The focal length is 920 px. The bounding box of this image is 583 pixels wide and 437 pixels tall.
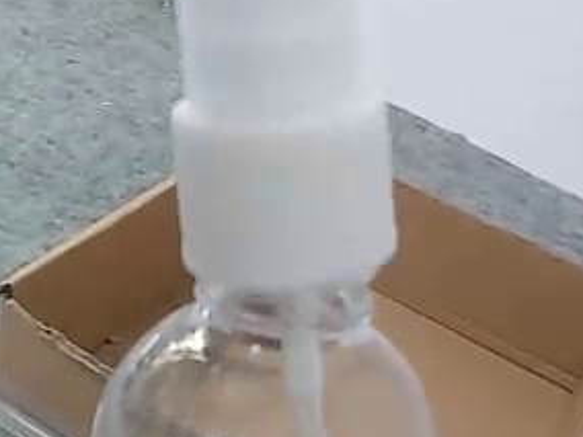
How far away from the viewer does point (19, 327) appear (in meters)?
0.24

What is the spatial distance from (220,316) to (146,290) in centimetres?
22.8

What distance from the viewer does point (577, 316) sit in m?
0.33

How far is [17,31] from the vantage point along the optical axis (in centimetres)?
49.5

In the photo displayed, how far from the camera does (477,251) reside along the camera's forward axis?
0.34 m

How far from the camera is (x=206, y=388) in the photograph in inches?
3.89

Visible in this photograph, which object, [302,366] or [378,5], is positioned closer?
[302,366]

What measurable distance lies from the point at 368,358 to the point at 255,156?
0.03 meters

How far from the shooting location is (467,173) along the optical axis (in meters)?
0.47

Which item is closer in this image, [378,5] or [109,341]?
[109,341]

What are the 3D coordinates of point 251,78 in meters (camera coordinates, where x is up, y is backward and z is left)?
(0.013, -0.086, 0.004)

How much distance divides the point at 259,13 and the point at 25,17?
45.9 cm

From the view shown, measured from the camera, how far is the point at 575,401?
319mm

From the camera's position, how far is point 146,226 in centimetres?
30.1

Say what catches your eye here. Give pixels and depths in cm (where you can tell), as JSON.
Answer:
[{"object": "upright clear bottle", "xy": [249, 401]}, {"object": "box", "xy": [495, 321], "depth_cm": 34.8}]

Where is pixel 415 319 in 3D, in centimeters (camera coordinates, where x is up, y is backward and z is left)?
(-3.9, -35.9, -4.8)

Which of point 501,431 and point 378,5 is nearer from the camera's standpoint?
point 501,431

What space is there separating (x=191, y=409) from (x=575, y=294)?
254mm
